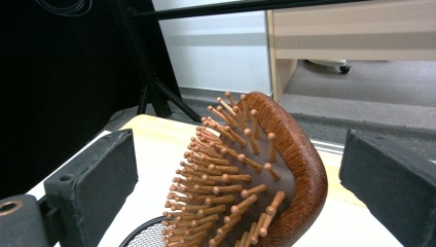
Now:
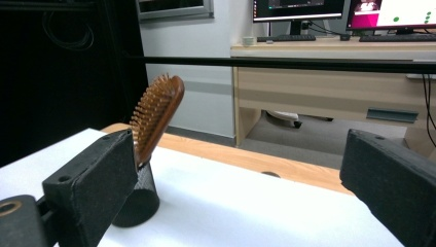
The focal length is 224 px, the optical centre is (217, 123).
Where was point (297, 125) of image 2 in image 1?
[344, 70]
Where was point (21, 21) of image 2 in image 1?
out of view
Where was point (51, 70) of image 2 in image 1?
[55, 46]
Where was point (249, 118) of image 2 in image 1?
[285, 69]
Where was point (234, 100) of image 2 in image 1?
[270, 51]
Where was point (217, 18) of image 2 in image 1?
out of view
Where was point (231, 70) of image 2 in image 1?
[265, 14]
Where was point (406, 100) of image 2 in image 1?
out of view
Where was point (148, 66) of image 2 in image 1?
[163, 24]
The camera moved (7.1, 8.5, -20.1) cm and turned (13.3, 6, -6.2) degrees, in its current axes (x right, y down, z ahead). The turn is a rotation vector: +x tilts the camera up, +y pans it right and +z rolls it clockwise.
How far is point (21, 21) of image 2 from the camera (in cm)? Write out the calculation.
Match in image 1: out of view, so can't triangulate
Depth ≈ 114.3 cm
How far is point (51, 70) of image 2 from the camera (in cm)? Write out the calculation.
Match in image 1: (55, 46)
Lens distortion: small
Corrected for the turn = (55, 46) rotated by (-13.3, -6, 6.2) degrees = (35, 79)
Disparity in x = 35 - 51 = -16 px
Pixels from centre = 35 - 217 = -182 px
Depth = (focal length × move right - pixels from centre × move ahead) / disparity = (224 × 7.1 - (-182) × (-20.1)) / (-16) = (1590.4 - 3658.2) / (-16) = -2067.8 / (-16) = 129.2 cm
